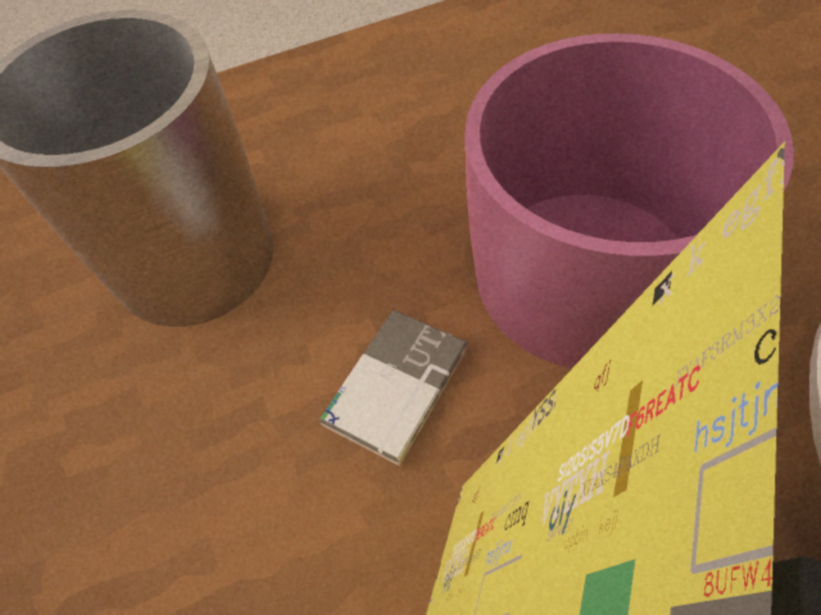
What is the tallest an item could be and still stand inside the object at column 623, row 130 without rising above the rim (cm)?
7.6
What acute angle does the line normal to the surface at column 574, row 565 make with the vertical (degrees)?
76
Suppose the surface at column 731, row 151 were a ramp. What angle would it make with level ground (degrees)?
88
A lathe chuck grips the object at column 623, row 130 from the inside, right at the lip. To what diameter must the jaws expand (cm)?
9.2
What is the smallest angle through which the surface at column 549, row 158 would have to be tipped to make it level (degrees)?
86
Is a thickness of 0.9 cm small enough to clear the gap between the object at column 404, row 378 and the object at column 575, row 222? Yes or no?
Yes
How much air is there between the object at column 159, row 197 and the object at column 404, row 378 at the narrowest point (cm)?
6.1
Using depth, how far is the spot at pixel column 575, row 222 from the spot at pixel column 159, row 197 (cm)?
17.2
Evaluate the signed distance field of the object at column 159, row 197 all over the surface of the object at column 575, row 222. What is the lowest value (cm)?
8.4
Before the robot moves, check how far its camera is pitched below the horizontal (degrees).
57
